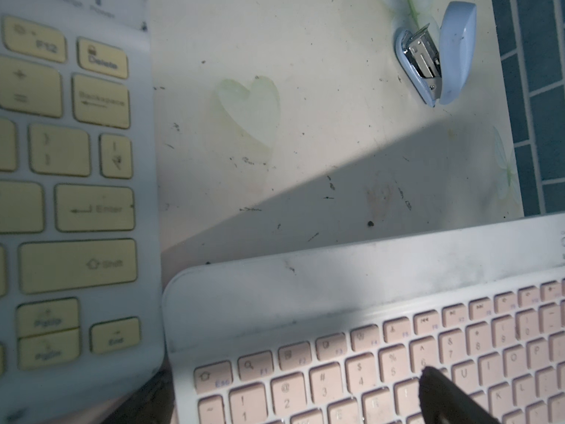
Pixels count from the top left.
[INFO] camera range to the spot at (362, 20) (centimeters): 17
[INFO] greater camera distance (the spot at (544, 319), the spot at (128, 29)): spot at (544, 319)
[INFO] the spot at (484, 383) distance from viewpoint (centimeters): 12
